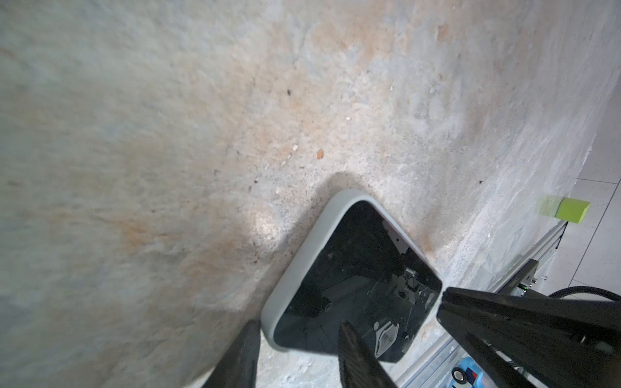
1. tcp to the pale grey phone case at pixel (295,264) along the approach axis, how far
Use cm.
1.0 centimeters
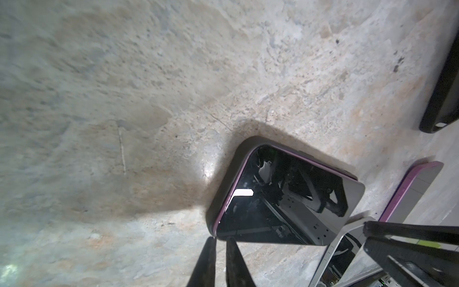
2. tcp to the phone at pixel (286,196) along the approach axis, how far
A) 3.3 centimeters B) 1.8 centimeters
A
